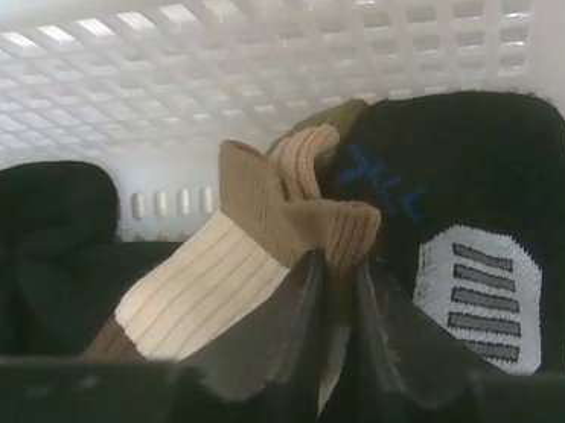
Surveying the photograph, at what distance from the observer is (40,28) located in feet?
0.458

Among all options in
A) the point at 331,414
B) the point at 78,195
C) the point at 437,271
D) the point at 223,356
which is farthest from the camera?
the point at 78,195

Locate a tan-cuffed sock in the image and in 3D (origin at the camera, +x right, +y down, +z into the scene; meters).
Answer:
[287, 210], at (0.001, 0.000, 0.149)

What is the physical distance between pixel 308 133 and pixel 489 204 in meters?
0.055

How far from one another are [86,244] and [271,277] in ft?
0.315

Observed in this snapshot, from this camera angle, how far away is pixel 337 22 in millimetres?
134

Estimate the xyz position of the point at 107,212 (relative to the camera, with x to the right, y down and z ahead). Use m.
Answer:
(-0.065, 0.000, 0.230)

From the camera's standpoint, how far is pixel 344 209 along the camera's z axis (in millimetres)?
139

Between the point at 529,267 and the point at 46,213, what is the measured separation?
16.8 centimetres

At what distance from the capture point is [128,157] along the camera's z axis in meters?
0.226

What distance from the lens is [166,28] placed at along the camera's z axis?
139mm

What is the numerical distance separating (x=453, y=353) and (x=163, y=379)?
0.188ft

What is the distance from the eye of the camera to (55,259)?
0.717 ft

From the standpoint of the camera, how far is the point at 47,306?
0.684ft

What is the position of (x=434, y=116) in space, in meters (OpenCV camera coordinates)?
(0.043, -0.027, 0.165)

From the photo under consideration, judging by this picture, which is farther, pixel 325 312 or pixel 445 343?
pixel 325 312

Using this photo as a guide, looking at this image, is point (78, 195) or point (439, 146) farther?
point (78, 195)

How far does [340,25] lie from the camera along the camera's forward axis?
135 millimetres

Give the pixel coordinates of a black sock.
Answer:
(477, 210)
